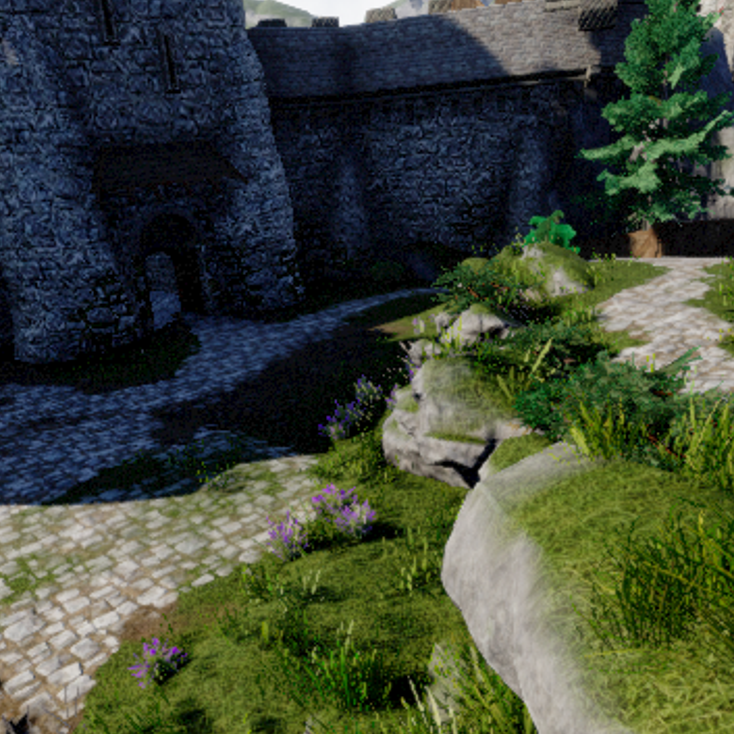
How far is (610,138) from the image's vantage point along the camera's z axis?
31.0 metres

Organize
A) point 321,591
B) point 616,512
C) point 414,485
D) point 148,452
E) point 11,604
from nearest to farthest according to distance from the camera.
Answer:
1. point 616,512
2. point 321,591
3. point 11,604
4. point 414,485
5. point 148,452

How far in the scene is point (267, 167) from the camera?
27859 millimetres

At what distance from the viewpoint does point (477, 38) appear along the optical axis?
30.5m

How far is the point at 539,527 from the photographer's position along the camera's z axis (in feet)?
15.5

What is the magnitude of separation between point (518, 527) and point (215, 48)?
2583 cm

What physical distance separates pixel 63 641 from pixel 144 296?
18830 mm

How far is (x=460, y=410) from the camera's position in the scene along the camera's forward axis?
9997 mm

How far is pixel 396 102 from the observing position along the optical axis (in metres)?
32.4

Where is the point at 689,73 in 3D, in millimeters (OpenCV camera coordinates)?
(10831, -9696, 25697)

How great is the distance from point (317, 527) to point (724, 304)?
30.3ft

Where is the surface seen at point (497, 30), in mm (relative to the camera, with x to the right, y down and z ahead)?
(5135, -13406, 30264)

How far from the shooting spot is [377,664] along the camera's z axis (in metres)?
6.51

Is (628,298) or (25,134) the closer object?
(628,298)

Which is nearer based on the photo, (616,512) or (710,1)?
(616,512)

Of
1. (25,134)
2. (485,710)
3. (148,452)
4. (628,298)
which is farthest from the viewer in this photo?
(25,134)

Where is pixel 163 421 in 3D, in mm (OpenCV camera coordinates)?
(-5185, 1418, 16403)

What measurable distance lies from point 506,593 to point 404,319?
2086 cm

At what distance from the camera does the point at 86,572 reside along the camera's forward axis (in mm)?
9657

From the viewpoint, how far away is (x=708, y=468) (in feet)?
17.0

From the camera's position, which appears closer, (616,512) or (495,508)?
(616,512)

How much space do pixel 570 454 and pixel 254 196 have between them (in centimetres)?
2364

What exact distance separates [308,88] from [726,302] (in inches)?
865
